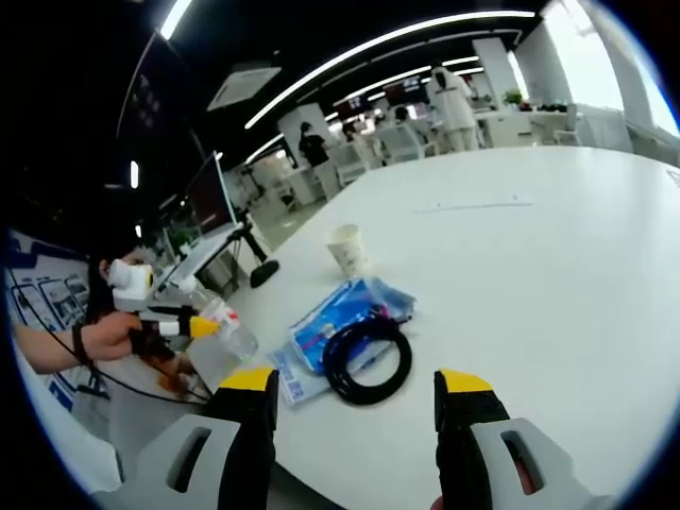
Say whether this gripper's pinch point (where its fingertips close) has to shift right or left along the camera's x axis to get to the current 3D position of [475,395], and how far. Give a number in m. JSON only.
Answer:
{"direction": "right", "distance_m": 0.041}

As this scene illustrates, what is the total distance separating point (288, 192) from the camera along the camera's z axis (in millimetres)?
4289

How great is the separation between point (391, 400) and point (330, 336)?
4.75 inches

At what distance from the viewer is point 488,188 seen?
1.598ft

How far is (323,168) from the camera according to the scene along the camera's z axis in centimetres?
326.9

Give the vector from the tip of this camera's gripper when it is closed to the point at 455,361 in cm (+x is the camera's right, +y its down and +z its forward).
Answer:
(10.3, 5.0, 8.4)

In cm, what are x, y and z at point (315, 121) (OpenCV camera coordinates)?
(-81.6, -327.2, 430.7)

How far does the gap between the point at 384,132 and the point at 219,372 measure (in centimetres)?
292.7

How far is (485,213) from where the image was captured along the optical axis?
41.0cm

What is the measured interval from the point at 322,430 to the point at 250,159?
17.851 ft

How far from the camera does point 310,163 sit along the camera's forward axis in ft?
10.691

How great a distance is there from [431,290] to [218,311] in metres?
0.328

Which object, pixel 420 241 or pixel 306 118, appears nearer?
pixel 420 241

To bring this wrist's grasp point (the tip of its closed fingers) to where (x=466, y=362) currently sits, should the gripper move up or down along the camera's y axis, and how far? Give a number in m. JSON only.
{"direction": "down", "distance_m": 0.050}

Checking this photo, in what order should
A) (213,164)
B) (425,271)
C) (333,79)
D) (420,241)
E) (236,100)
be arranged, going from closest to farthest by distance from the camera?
1. (425,271)
2. (420,241)
3. (213,164)
4. (236,100)
5. (333,79)

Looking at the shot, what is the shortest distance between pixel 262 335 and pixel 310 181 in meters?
3.851

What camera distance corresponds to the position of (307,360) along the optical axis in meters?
0.267

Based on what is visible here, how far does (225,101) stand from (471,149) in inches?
132.47

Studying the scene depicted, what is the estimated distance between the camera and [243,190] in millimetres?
4450

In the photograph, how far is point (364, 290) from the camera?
0.310 metres

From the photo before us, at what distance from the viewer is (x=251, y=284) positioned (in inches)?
22.33

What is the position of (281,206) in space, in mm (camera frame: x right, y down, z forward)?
(-1490, -1258, 4520)

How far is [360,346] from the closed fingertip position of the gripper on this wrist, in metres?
0.151

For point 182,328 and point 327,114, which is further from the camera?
point 327,114

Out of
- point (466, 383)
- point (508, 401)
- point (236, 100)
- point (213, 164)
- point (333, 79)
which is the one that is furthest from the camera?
point (333, 79)

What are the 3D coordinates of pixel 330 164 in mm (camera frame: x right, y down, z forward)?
(-306, -1557, 3194)
